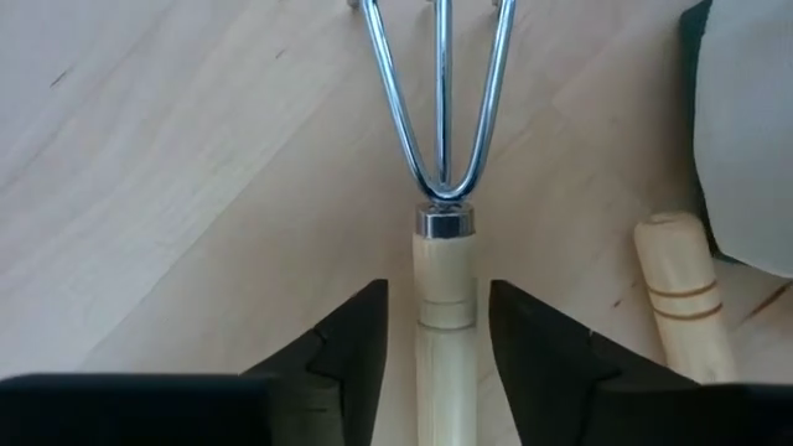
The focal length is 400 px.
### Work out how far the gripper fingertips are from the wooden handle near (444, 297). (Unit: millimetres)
6 mm

